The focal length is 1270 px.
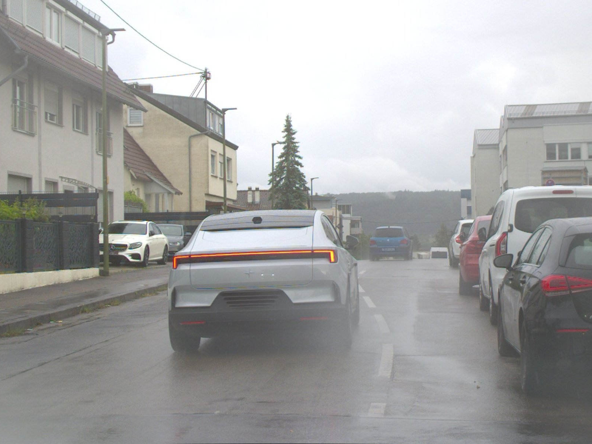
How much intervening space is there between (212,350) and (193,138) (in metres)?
56.6

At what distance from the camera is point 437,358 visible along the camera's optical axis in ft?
43.1

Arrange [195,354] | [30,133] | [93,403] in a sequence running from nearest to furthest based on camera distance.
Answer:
[93,403]
[195,354]
[30,133]

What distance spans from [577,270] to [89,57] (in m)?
35.8

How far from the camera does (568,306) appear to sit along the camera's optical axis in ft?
31.7

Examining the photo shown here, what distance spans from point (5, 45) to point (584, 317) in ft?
90.8

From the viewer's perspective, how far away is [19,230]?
27.7m

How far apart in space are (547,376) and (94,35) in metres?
36.4

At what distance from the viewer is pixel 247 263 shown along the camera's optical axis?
12.7 meters

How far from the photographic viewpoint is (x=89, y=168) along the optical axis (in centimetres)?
4309

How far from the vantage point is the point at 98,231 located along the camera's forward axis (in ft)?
103

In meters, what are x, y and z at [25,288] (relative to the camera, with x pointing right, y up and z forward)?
(-5.37, -1.30, 25.05)

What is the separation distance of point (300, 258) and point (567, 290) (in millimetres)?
3548

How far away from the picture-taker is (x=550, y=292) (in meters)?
9.79

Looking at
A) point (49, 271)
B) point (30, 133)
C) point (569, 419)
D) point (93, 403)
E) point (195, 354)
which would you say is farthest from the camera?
point (30, 133)

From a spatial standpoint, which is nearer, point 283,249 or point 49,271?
point 283,249

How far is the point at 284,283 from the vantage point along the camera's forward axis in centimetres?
1258

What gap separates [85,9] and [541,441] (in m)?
35.5

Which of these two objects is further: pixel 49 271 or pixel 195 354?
pixel 49 271

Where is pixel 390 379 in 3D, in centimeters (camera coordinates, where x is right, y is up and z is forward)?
(85, -140, 1140)

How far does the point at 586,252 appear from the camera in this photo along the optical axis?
979 centimetres

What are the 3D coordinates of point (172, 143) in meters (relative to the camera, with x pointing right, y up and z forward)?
(-6.75, 4.23, 68.96)

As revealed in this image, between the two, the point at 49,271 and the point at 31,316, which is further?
the point at 49,271
